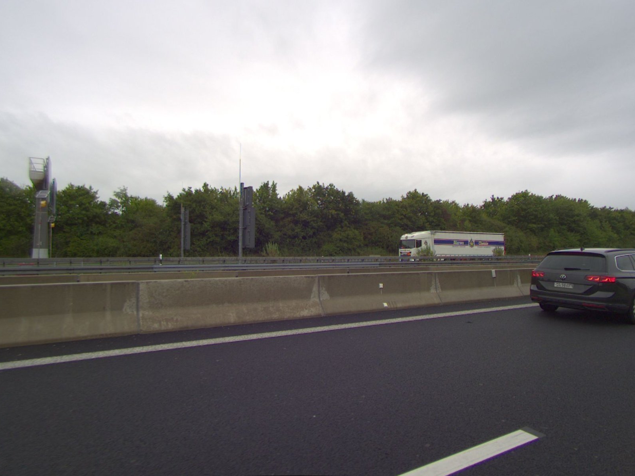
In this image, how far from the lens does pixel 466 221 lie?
257ft

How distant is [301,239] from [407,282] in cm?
5238

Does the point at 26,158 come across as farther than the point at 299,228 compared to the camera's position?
No

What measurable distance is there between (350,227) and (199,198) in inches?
987

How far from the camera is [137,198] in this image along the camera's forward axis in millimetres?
62130

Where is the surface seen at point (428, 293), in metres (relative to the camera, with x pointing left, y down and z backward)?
(-2.70, 1.32, -9.74)

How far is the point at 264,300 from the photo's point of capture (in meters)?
7.41

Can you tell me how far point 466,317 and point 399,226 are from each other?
62132 mm

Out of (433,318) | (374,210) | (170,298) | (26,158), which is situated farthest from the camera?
(374,210)

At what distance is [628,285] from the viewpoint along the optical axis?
7.94 m

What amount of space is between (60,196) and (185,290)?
57.5 m

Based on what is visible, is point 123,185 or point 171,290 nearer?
point 171,290

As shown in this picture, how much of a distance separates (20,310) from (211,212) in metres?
54.7

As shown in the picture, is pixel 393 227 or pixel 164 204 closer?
pixel 164 204

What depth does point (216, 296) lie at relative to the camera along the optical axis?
6910mm

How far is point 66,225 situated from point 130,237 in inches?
339

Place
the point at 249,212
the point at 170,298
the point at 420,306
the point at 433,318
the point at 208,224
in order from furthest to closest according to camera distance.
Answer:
1. the point at 208,224
2. the point at 249,212
3. the point at 420,306
4. the point at 433,318
5. the point at 170,298

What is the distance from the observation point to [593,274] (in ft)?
24.4

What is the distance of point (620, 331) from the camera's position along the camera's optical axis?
6.92m

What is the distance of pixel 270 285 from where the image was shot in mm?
7534

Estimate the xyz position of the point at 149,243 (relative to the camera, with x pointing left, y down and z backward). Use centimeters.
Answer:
(2384, 73, -5433)

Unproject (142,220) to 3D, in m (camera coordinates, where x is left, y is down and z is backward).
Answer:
(25.74, -2.48, -56.08)

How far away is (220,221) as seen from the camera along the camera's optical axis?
58.3m
